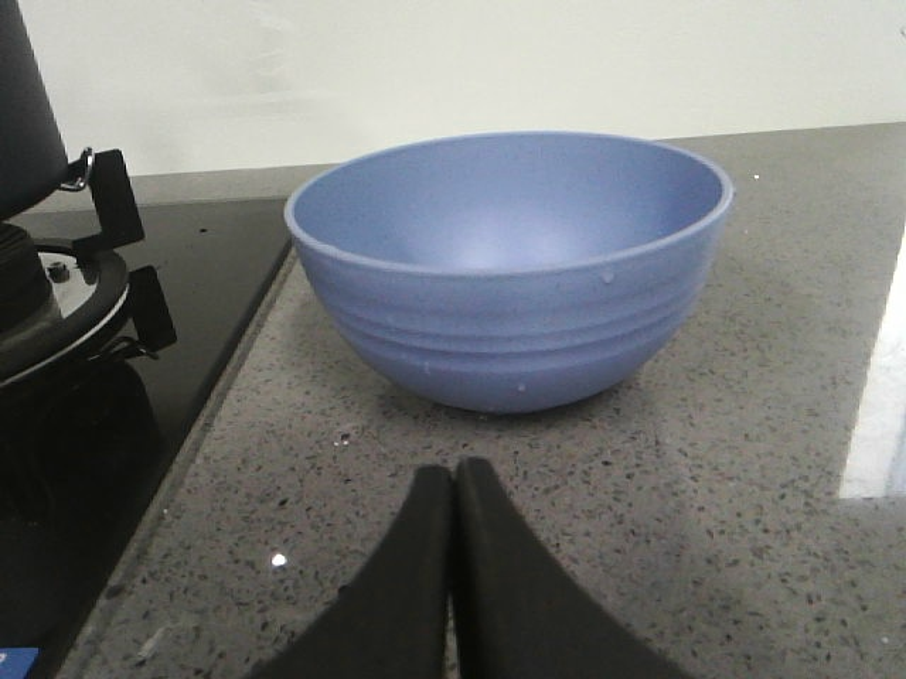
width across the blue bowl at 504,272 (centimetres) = 12.6
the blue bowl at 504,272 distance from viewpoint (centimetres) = 19.0
